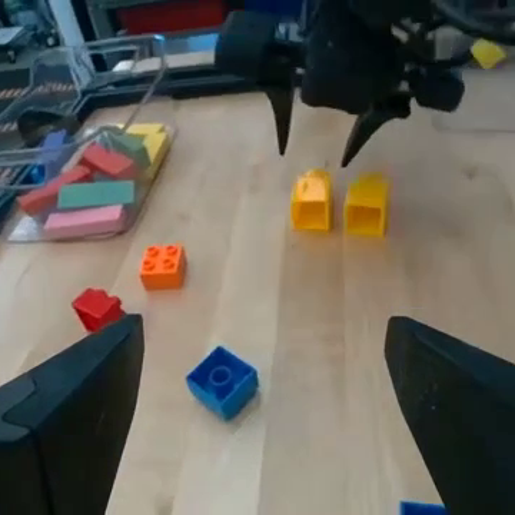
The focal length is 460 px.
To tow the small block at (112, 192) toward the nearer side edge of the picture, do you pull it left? yes
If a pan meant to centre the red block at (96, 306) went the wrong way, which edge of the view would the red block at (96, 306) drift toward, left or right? left
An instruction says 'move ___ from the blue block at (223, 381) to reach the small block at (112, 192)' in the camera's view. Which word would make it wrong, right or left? right
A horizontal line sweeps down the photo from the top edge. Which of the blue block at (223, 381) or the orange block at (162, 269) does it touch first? the orange block
